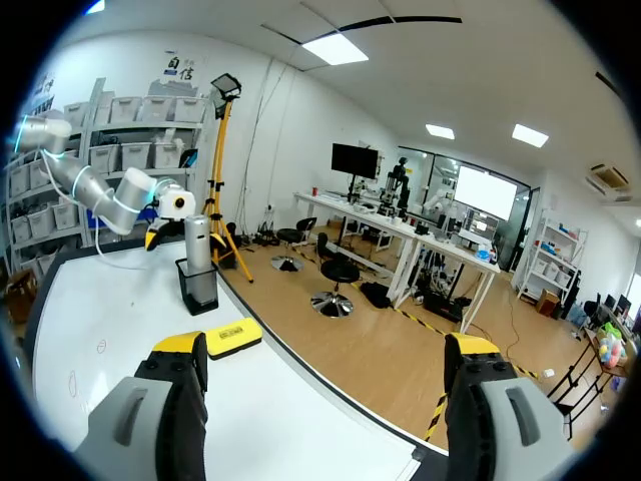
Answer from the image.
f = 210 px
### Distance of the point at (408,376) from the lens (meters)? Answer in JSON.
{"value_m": 1.15}

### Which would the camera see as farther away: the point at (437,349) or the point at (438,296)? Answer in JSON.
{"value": "point at (438,296)"}

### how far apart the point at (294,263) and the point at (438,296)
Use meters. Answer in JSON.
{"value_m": 1.73}

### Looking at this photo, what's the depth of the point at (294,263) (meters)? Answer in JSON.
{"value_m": 2.45}

